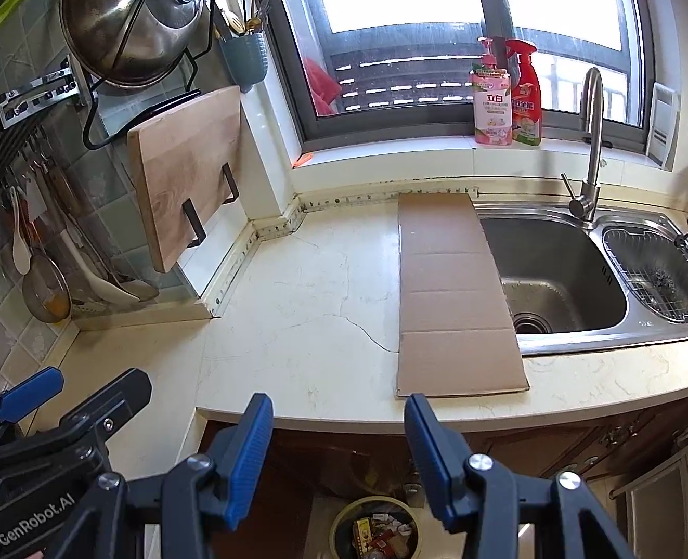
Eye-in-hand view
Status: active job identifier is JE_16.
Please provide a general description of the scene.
The scene shows a kitchen corner with a pale countertop, a metal sink and a window behind it. Utensils and a wooden board hang along the tiled wall on the left, and two pump or spray bottles stand on the windowsill. Dark gripper jaws with blue pads are visible in the foreground.
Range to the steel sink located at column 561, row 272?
~64.8 centimeters.
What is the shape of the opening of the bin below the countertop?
The opening of the bin is round.
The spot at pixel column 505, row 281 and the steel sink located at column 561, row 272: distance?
~15.2 centimeters.
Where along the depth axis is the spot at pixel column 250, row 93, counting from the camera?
~57.2 centimeters.
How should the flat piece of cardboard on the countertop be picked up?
It should be gripped gently by one edge and lifted slowly so that it does not bend or crease.
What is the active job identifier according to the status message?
The active job identifier is JE_16.
